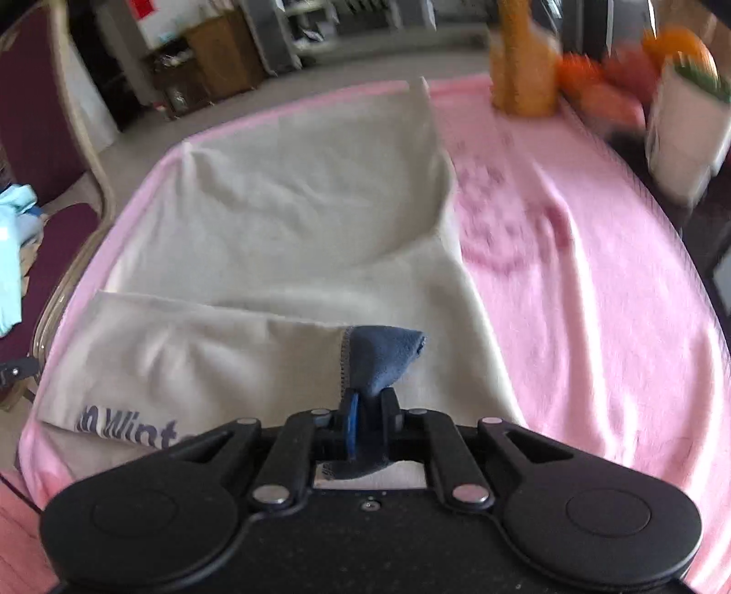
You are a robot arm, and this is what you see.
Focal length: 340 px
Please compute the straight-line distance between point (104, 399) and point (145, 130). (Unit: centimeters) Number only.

296.1

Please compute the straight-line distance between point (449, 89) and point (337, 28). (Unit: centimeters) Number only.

191.1

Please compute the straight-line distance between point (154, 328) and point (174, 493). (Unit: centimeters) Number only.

26.5

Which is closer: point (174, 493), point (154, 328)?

point (174, 493)

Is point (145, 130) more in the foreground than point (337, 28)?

No.

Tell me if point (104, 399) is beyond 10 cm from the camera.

Yes.

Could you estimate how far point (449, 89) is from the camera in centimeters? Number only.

40.1

